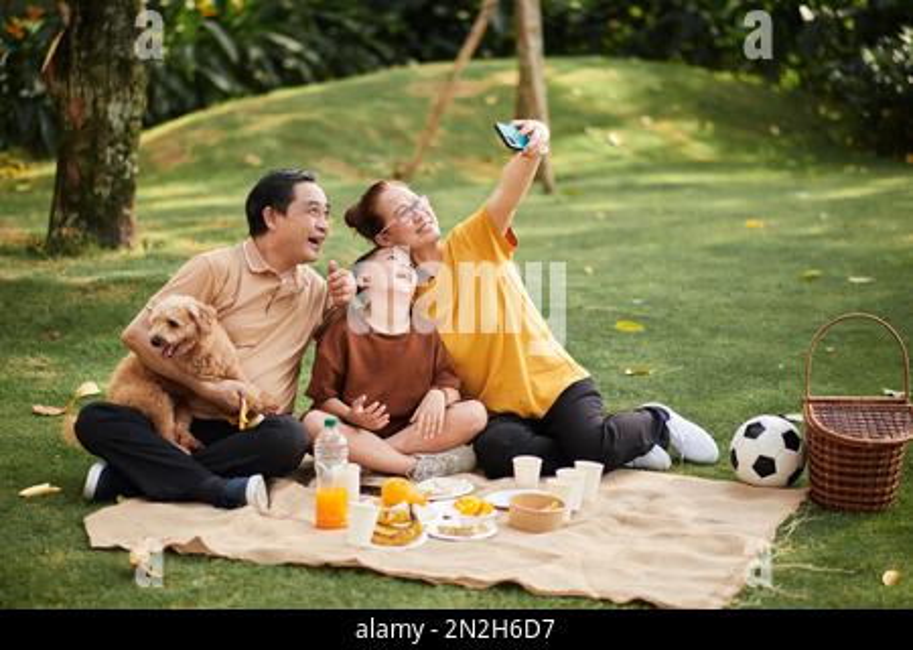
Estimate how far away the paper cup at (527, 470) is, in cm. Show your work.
Edge pixels: (526, 455), (526, 488)
Physical size ≈ 11.8 cm
Size in the image = 488 - 455 = 33 px
Focal length ≈ 1220 px
Depth = focal length · physical size / size in the image = 1220 · 11.8 / 33 = 436.2 cm
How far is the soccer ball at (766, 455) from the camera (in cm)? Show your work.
Edge pixels: (729, 450), (803, 450)
Physical size ≈ 26.9 cm
Size in the image = 803 - 729 = 74 px
Depth = focal length · physical size / size in the image = 1220 · 26.9 / 74 = 443.5 cm
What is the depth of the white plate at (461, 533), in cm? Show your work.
Edge pixels: (426, 529), (498, 531)
Physical size ≈ 23.1 cm
Size in the image = √((498 - 426)² + (531 - 529)²) = 72 px
Depth = focal length · physical size / size in the image = 1220 · 23.1 / 72 = 391.4 cm
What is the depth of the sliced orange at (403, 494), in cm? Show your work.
Edge pixels: (380, 501), (425, 498)
Physical size ≈ 14.7 cm
Size in the image = √((425 - 380)² + (501 - 498)²) = 45 px
Depth = focal length · physical size / size in the image = 1220 · 14.7 / 45 = 398.5 cm
